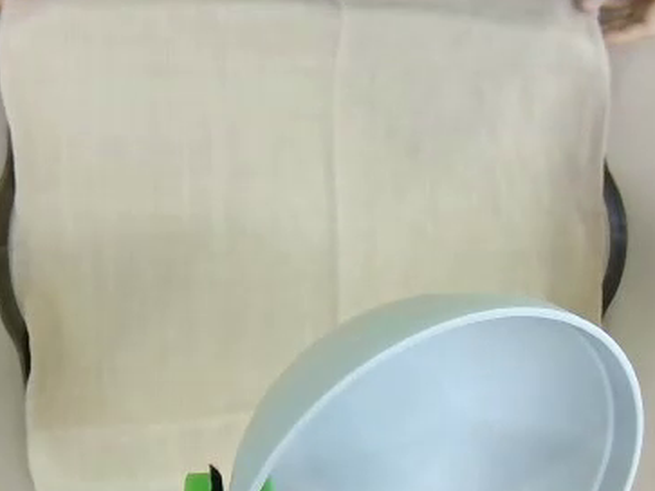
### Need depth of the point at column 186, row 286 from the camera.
15.6 inches.

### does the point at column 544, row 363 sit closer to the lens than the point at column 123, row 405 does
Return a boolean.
True

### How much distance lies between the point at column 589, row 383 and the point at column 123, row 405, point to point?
11.8 inches.

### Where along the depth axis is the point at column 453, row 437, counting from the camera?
6.9 inches.

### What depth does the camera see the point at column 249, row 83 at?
15.7 inches.

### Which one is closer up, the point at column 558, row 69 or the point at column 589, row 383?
The point at column 589, row 383.

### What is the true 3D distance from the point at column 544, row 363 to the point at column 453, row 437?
1.3 inches.

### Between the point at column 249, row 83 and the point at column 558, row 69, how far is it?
8.6 inches.

